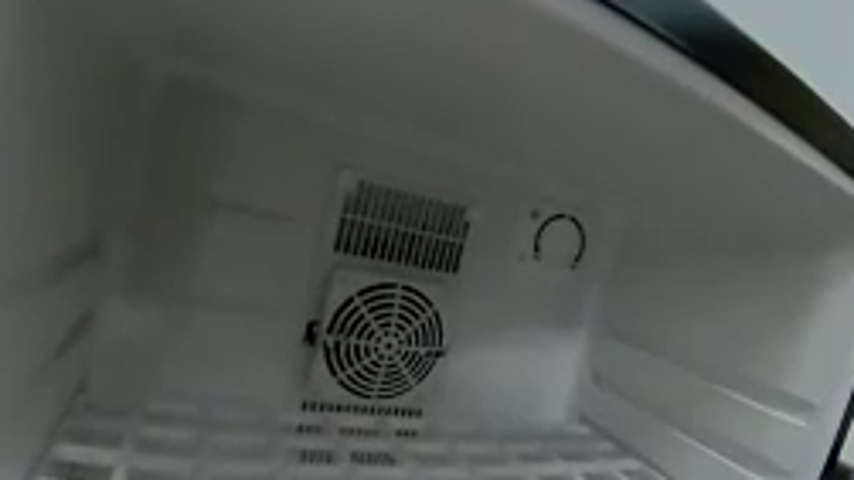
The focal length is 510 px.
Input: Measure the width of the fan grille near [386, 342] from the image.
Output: Maybe 8.3 cm.
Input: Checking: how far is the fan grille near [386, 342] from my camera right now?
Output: It's 33.3 cm away.
